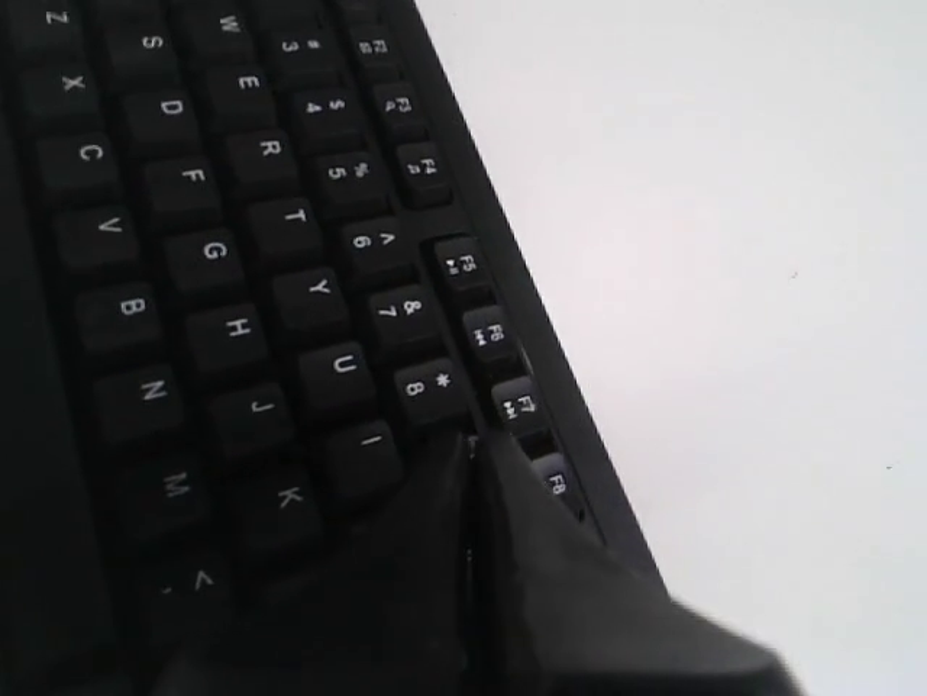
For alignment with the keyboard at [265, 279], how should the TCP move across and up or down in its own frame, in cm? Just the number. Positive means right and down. -4.5, -2.6
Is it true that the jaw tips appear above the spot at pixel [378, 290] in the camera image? no
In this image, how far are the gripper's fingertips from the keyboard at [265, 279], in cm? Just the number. 7.5
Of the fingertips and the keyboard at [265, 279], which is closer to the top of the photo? the keyboard at [265, 279]
